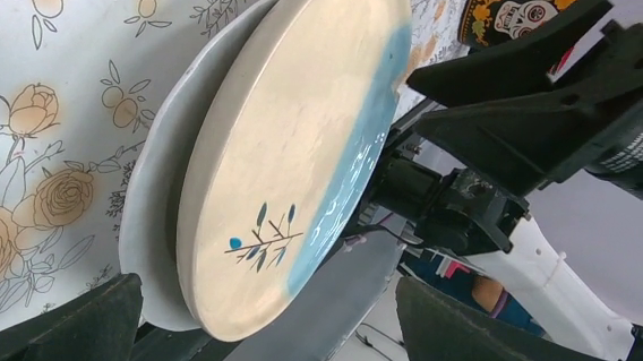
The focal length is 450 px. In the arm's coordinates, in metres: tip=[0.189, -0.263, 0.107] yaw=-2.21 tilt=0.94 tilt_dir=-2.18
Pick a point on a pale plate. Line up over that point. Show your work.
Pale plate: at (156, 182)
Where the gripper would land: (186, 235)
Offset right in the picture ≈ 0.005 m (measured in the arm's xy plane; from this camera angle, the point appears left of the landing spot)
Offset up in the picture ≈ 0.014 m
Picture right, in the arm's axes = (cos(yaw), sin(yaw)) = (cos(-2.21), sin(-2.21)) = (-0.597, -0.803)
Picture up, in the arm's axes = (-sin(yaw), cos(yaw)) = (0.803, -0.597)
Move = offset right * picture right + offset up * picture up = 0.005 * (-0.597, -0.803) + 0.014 * (0.803, -0.597) = (0.008, -0.012) m
Goal = tip + move = (0.189, -0.263) + (0.008, -0.012) = (0.197, -0.275) m
Length of the move = sqrt(0.008^2 + (-0.012)^2) = 0.014 m
Lined up before moving (within 0.02 m)? 0.014 < 0.02, so yes
